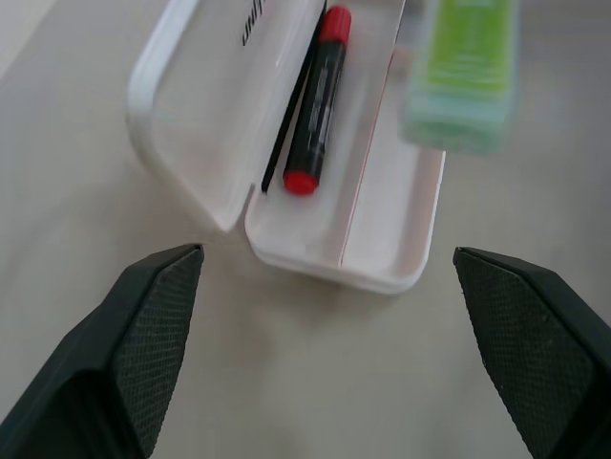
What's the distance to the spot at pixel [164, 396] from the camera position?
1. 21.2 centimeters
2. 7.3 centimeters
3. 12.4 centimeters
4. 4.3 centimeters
2
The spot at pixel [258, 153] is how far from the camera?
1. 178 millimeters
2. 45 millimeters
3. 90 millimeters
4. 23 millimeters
1
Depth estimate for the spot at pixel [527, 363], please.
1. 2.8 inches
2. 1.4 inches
1
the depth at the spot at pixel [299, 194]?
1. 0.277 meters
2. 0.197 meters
2
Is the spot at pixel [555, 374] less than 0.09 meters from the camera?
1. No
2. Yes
2
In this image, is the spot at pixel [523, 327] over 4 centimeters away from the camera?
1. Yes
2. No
1
